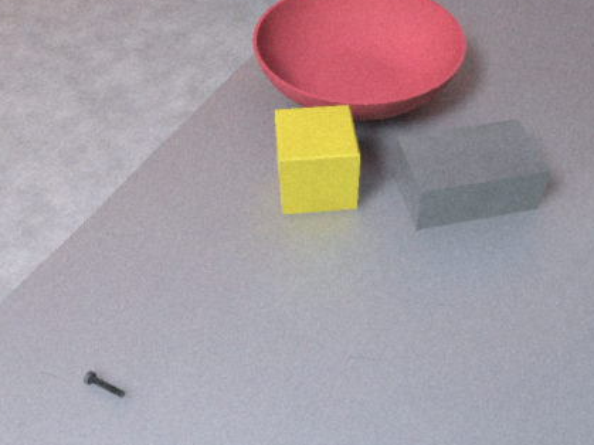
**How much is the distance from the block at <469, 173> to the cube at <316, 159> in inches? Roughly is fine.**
4 in

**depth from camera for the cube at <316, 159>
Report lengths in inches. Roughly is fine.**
18 in

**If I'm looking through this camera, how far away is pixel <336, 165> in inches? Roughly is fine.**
18 in

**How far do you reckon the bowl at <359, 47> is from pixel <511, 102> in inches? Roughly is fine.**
5 in

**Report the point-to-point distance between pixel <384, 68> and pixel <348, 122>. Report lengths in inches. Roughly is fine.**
5 in

